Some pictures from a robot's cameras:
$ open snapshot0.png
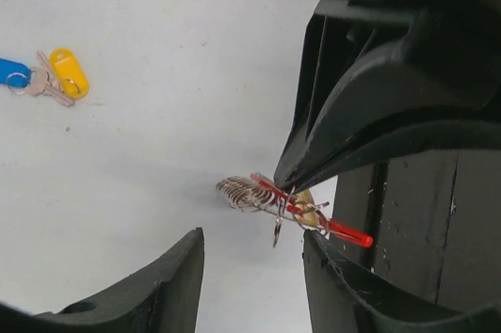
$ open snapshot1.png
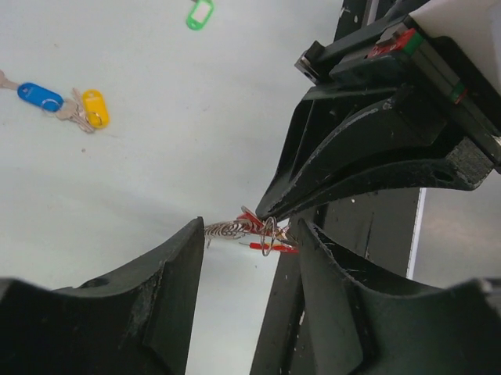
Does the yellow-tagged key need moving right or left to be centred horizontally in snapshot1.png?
right

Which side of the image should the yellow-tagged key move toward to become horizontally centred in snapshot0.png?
right

